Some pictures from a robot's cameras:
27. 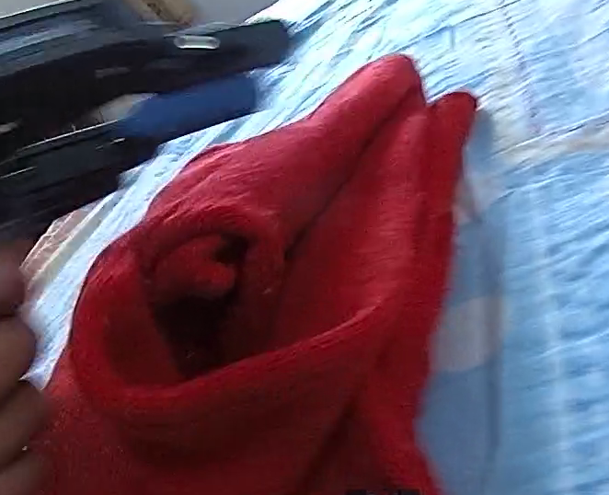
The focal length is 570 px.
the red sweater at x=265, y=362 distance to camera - 12.5 cm
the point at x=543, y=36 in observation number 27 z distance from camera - 28.0 cm
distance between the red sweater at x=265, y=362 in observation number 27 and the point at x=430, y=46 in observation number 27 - 30.3 cm
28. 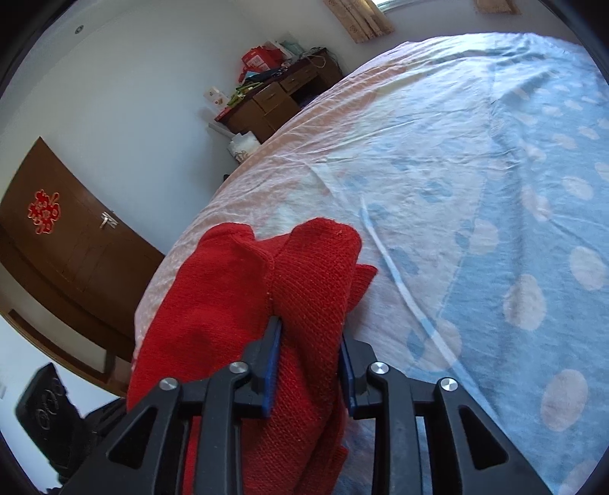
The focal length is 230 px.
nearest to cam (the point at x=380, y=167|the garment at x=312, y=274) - the garment at x=312, y=274
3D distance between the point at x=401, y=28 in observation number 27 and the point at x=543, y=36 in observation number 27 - 17.4 cm
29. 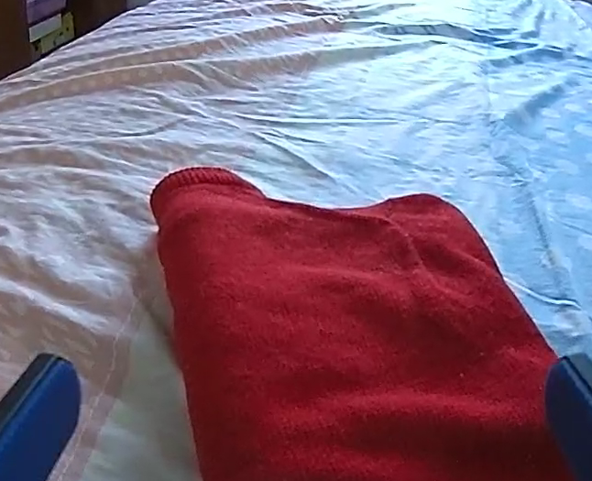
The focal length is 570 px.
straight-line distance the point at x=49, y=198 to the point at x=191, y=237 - 15.7 cm
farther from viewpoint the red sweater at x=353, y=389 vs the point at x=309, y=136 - the point at x=309, y=136
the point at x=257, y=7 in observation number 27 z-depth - 216.2 cm
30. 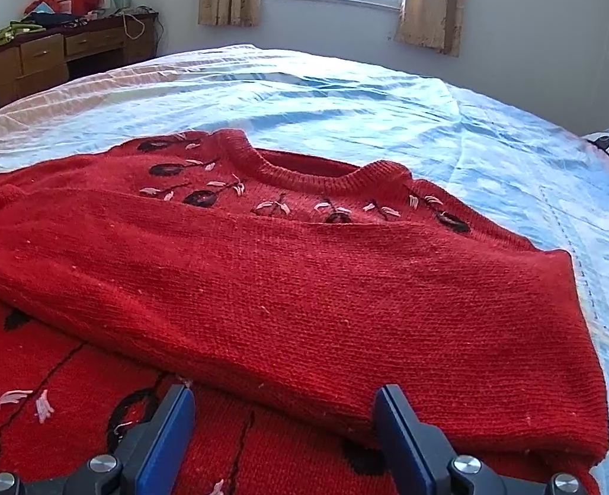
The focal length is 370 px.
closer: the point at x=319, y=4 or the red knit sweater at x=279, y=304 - the red knit sweater at x=279, y=304
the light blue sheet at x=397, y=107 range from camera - 54.8 cm
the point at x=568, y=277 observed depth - 17.4 cm
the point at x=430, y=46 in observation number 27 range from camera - 36.3 cm
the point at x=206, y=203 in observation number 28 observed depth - 182.9 cm
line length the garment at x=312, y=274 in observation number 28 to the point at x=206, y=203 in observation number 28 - 199.0 cm
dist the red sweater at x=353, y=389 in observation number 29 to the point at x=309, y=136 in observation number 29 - 33.5 cm
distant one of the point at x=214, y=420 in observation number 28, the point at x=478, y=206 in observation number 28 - the point at x=478, y=206 in observation number 28
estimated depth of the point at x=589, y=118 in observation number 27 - 20.5 cm
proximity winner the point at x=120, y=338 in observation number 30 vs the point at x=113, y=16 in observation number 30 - the point at x=120, y=338 in observation number 30
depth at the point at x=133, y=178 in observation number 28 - 135.9 cm
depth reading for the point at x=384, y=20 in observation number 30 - 173.1 cm
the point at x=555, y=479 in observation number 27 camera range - 11.1 cm
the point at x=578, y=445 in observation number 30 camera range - 8.8 cm
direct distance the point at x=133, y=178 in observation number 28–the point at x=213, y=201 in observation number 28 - 157.1 cm
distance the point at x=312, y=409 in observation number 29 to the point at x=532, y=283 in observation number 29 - 21.8 cm
